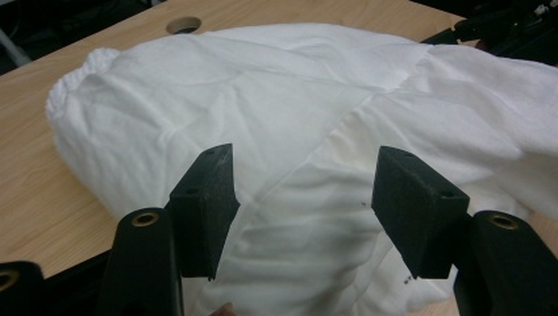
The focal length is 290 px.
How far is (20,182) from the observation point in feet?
0.843

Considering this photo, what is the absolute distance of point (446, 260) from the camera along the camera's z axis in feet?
0.248

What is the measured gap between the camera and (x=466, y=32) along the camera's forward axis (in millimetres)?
271

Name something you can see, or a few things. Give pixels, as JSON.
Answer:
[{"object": "cloth", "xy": [263, 99]}]

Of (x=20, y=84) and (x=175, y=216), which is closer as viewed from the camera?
(x=175, y=216)

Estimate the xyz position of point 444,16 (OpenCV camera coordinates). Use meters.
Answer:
(0.217, -0.186, 0.372)

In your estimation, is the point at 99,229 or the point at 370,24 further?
the point at 370,24

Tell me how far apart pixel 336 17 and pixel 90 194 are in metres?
0.357

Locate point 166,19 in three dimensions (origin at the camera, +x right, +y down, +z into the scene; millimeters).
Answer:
(-166, -205, 417)

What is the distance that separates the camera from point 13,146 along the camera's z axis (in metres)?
0.285

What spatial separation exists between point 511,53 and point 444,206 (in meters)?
0.213

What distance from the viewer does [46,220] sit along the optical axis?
0.233 m

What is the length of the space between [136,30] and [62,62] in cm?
10.3

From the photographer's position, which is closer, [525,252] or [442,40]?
[525,252]

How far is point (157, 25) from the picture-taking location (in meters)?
0.409

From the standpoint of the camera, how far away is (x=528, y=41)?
8.46 inches

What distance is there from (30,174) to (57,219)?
6.6 centimetres

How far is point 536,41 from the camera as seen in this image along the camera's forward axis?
212 millimetres
